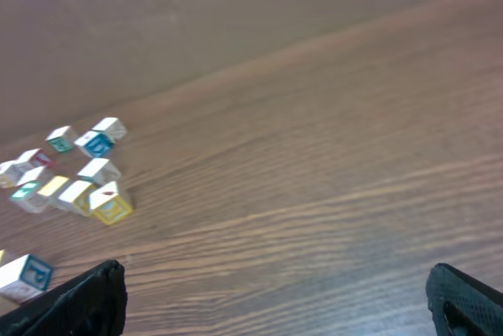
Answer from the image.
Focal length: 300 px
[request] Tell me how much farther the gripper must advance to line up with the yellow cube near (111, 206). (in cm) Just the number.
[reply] 20.2
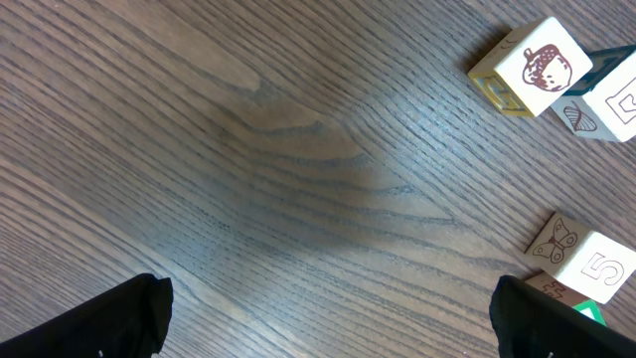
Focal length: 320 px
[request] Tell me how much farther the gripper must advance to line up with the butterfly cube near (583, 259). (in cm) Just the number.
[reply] 5.5
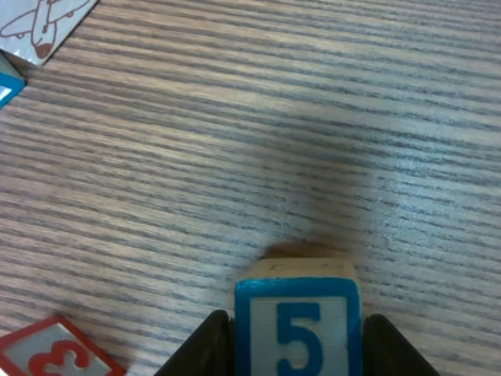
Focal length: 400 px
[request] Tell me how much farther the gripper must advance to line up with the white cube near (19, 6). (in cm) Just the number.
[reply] 4.7
